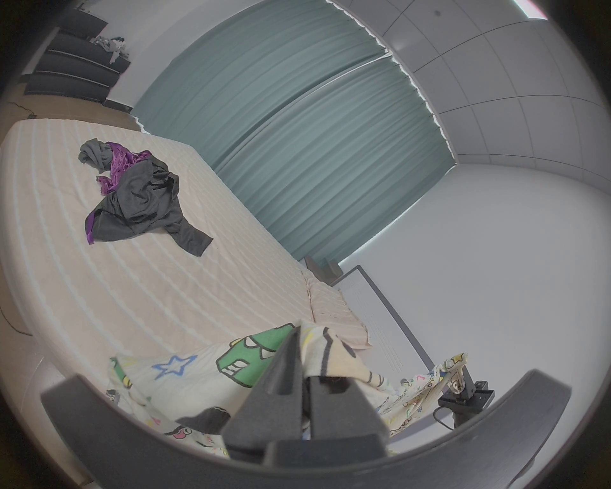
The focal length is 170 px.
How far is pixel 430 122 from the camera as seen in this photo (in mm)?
1472

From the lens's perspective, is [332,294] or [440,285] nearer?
[440,285]

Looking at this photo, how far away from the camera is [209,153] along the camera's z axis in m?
1.457

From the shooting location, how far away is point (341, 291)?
158.0cm

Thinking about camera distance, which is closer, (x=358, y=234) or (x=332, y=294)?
(x=332, y=294)

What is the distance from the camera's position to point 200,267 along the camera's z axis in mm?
530

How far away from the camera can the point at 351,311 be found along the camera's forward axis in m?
1.297

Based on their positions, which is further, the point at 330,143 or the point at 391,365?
the point at 330,143

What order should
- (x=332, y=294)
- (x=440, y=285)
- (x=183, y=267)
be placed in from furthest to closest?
(x=332, y=294), (x=440, y=285), (x=183, y=267)

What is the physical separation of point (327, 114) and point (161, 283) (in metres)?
1.898

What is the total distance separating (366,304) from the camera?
4.128 feet

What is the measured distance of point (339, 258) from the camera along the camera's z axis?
206.7cm

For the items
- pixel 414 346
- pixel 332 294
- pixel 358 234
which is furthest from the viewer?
pixel 358 234

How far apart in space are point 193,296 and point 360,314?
1.190 m

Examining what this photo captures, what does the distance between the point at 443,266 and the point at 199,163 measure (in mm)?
2038

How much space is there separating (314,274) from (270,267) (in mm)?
823

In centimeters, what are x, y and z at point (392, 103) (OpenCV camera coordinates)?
(101.2, -162.2, 139.1)

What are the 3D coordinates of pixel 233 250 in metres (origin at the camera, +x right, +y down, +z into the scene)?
(-0.360, 0.030, 0.792)

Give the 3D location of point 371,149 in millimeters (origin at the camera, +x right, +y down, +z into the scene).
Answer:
(740, -1046, 1580)

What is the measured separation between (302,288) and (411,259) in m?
0.971

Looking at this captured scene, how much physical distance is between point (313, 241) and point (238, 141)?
1.374 meters

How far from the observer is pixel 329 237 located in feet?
6.344

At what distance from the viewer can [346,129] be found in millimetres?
1491
